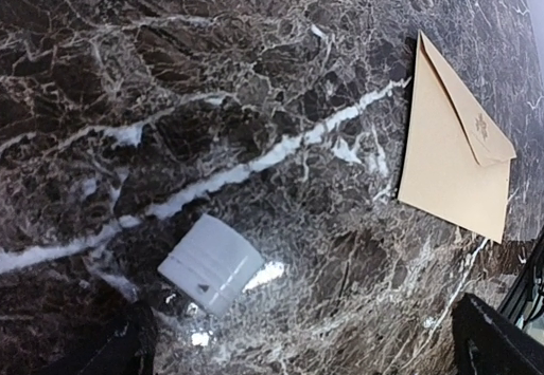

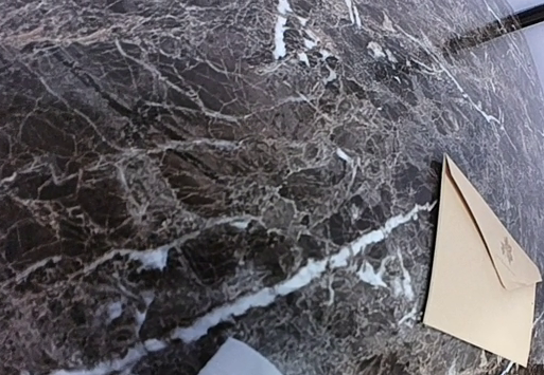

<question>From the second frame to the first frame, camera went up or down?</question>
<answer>down</answer>
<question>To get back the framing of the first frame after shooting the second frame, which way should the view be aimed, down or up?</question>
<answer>down</answer>
